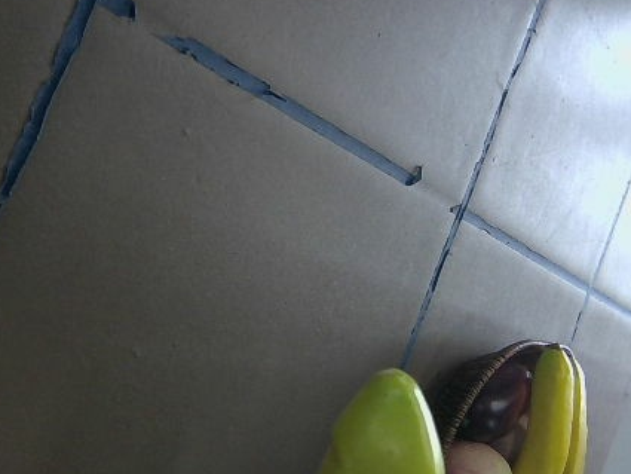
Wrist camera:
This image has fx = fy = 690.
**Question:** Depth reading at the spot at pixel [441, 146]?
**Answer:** 558 millimeters

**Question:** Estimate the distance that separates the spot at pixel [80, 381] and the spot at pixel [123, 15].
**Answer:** 187 millimeters

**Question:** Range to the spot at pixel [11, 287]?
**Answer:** 317 millimeters

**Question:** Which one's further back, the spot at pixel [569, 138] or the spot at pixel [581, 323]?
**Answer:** the spot at pixel [581, 323]

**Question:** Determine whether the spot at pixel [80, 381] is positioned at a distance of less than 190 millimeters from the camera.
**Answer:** no

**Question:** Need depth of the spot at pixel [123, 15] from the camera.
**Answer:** 319 millimeters

